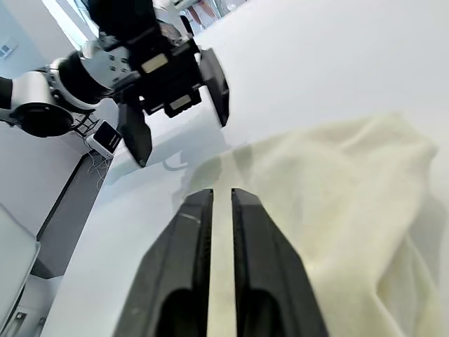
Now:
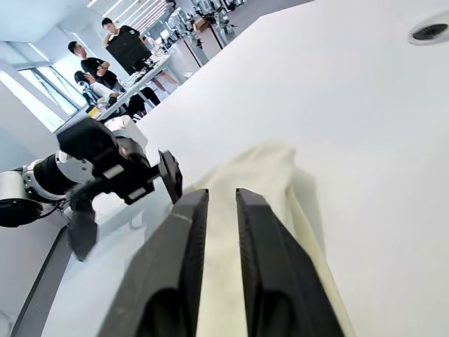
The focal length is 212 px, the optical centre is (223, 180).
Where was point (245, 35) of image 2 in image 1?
out of view
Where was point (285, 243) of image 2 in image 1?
on the gripper
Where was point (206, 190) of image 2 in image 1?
on the gripper
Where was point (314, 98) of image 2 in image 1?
out of view
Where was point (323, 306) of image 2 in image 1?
on the gripper
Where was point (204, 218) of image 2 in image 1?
on the gripper
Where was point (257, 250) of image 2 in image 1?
on the gripper
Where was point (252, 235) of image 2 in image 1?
on the gripper
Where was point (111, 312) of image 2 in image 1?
on the gripper
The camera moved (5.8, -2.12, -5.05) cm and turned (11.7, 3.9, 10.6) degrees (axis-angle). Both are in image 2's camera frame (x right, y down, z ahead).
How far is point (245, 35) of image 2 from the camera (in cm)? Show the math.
Same point in image 1: out of view, so can't triangulate
Estimated depth ≈ 67.4 cm
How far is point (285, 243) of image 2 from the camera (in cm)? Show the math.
Same point in image 1: it moves with the camera, so can't triangulate
Estimated depth ≈ 6.3 cm
